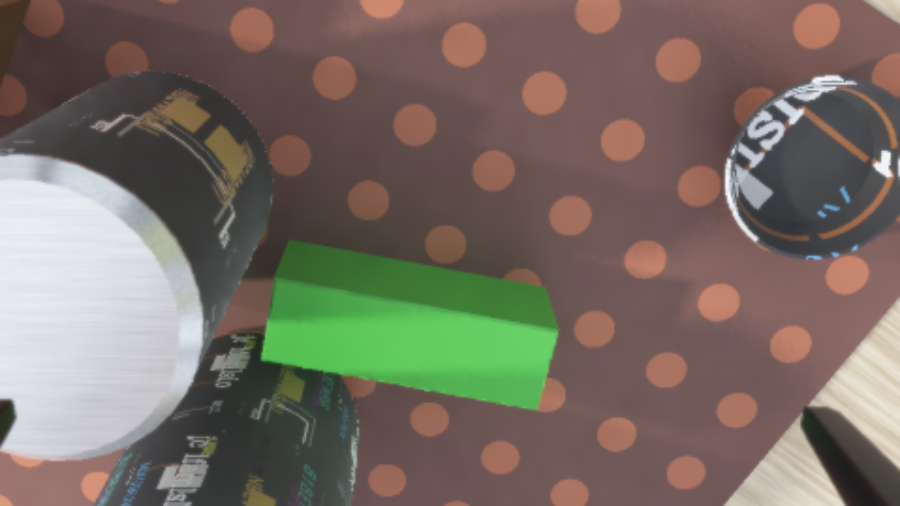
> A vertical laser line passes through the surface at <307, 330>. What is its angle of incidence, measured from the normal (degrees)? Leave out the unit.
0
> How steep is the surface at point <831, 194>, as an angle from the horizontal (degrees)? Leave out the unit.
0
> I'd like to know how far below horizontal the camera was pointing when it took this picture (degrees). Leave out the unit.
69
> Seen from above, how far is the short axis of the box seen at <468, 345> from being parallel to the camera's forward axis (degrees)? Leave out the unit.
12
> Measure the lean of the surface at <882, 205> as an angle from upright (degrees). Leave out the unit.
24
